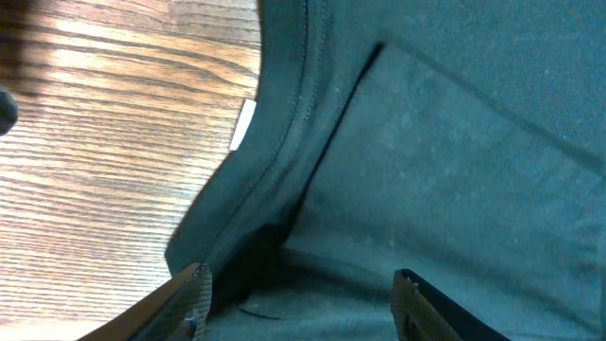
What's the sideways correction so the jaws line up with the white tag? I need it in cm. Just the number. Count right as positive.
-2.7
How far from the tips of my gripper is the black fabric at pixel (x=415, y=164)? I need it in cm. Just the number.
9.8
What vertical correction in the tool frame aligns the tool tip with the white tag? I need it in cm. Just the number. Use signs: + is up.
+3.2
